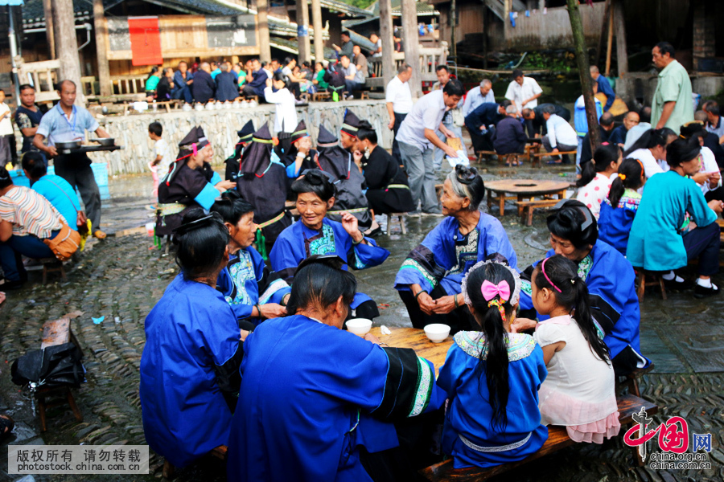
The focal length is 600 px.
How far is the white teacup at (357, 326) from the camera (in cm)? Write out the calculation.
Endpoints: (345, 323), (372, 323)
Actual size ≈ 15.7 cm
Apparent size = 372 − 345 = 27 px
Distance = focal length × actual size / apparent size = 600 × 15.7 / 27 = 348.9 cm
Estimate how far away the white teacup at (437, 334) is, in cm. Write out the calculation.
Endpoints: (423, 328), (450, 328)
Actual size ≈ 15.6 cm
Apparent size = 450 − 423 = 27 px
Distance = focal length × actual size / apparent size = 600 × 15.6 / 27 = 346.7 cm
